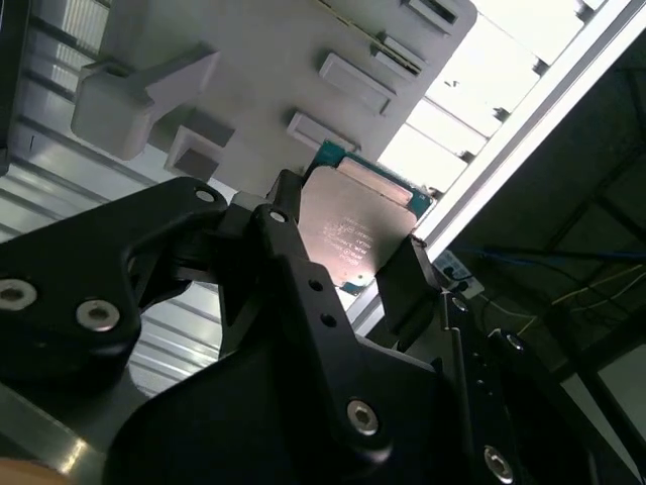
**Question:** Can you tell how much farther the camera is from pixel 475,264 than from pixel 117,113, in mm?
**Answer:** It's 1172 millimeters deeper.

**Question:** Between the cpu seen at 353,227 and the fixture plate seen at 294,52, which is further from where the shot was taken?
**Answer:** The fixture plate is farther.

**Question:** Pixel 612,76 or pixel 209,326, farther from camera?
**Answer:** Pixel 612,76, by depth.

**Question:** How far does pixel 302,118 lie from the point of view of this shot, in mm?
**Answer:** The depth is 296 millimeters.

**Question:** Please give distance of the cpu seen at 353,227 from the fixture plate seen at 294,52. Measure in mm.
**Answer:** ~191 millimeters

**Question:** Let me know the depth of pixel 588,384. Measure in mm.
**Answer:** Pixel 588,384 sits about 1167 millimeters away.

